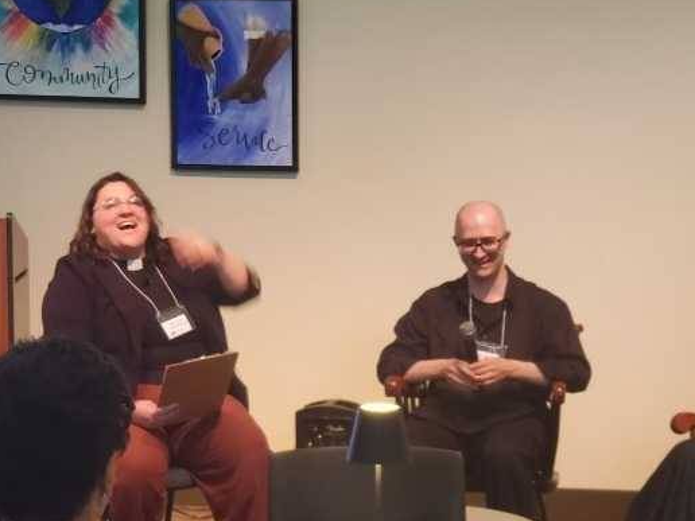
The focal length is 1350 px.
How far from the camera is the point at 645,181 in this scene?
601 centimetres

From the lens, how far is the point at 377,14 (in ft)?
19.9

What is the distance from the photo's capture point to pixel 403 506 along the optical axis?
3.34 meters

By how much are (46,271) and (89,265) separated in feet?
5.55

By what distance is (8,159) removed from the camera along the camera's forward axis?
618cm

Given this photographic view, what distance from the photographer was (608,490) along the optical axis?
239 inches

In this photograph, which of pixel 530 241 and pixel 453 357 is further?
pixel 530 241

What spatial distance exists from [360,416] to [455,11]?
13.1 ft

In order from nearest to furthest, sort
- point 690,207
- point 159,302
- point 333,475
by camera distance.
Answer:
point 333,475
point 159,302
point 690,207

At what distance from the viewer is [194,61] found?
6.10 metres

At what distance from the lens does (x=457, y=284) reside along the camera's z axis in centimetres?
514

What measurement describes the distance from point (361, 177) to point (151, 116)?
38.9 inches

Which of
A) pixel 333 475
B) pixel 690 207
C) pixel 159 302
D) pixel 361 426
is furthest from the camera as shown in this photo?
pixel 690 207

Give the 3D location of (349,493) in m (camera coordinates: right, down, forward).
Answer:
(0.00, 0.58, 3.35)

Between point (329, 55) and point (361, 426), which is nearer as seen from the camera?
point (361, 426)

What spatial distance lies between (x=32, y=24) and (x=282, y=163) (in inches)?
50.2

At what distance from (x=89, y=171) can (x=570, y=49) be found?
7.30 ft

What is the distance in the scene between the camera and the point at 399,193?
6104 mm

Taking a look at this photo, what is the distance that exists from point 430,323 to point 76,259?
1.35m

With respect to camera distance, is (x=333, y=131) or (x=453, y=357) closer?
(x=453, y=357)

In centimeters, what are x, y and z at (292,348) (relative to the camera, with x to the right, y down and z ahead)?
(-25, 40, 620)

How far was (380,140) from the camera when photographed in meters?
6.10

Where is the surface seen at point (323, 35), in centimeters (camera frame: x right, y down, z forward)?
(-10, -100, 609)
